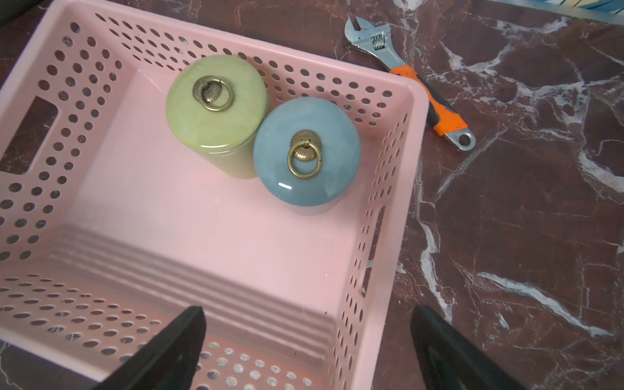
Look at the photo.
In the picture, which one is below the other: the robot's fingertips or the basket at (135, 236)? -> The robot's fingertips.
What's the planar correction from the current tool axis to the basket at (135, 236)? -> 18.9 centimetres left, then 5.9 centimetres down.
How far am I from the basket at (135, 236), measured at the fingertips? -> 23.6 centimetres.
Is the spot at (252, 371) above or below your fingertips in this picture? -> Below.
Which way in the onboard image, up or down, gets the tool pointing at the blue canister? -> Up.
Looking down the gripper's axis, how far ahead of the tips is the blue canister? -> 8.4 centimetres.
